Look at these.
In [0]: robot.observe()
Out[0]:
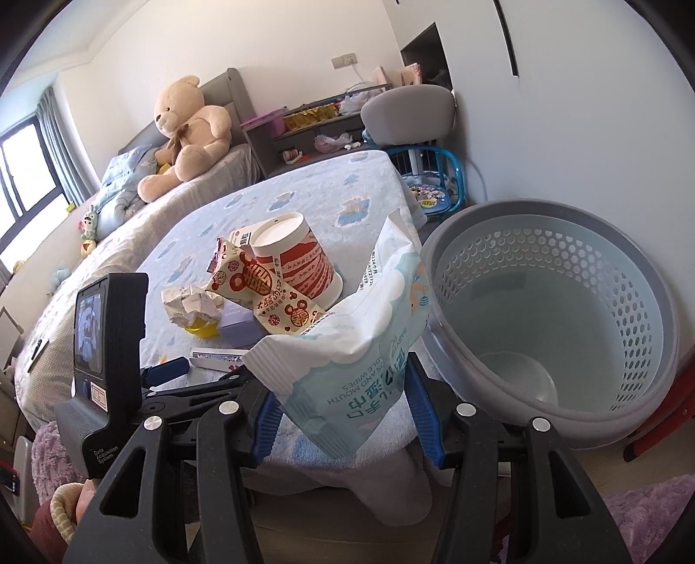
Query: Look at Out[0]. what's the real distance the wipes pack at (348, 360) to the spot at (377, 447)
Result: 97 mm.
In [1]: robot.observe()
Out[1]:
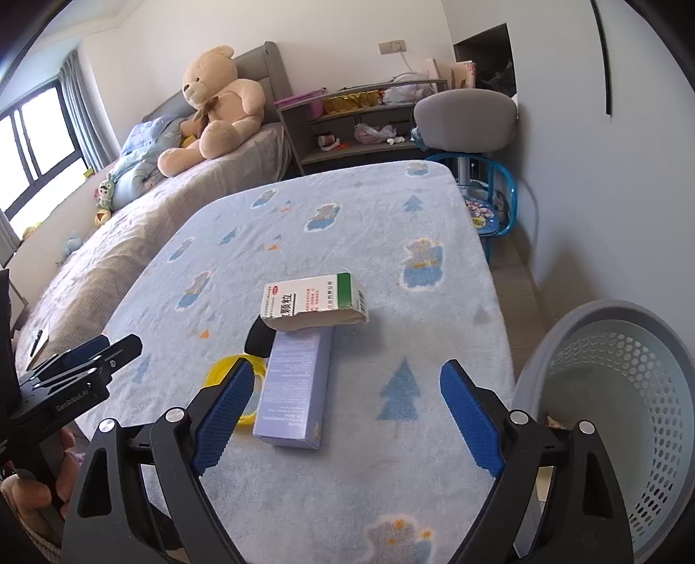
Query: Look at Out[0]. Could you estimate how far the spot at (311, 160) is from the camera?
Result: 1309 mm.
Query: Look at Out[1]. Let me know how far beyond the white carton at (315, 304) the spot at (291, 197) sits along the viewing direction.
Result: 321 mm.
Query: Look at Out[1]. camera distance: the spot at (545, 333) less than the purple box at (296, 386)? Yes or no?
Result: No.
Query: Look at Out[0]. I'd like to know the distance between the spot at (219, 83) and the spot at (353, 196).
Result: 1825 mm.
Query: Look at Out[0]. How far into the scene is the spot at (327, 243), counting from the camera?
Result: 336 mm.
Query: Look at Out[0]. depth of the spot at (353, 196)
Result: 421 mm.
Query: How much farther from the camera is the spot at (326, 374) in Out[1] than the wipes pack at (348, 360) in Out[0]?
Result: 136 mm.
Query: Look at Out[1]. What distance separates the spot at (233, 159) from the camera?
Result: 1002 mm.
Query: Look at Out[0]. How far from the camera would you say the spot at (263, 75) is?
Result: 1419 mm.
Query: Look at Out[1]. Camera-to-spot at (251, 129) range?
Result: 1198 mm.
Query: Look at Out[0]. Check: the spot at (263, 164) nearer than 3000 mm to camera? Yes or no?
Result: Yes.
